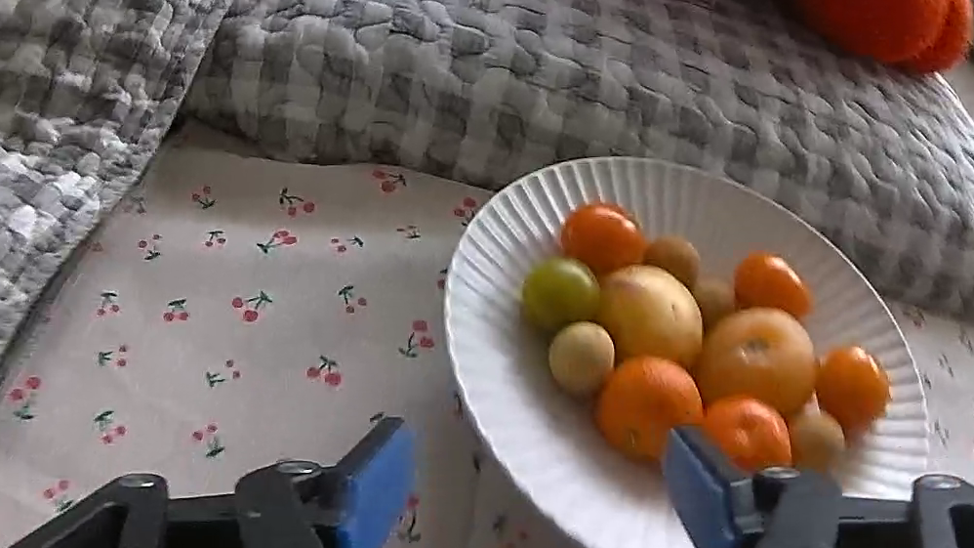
From where this photo was taken, how far away is the cherry-print cloth? Measure in cm. Tell me briefly.
28.0 cm from the camera.
From where this photo was taken, how far away is the white ribbed plate? Measure in cm. Tell me briefly.
23.6 cm from the camera.
From where this photo was taken, how far away is the yellow-orange tomato near (851, 384)? Measure in cm. Tell me briefly.
27.3 cm from the camera.
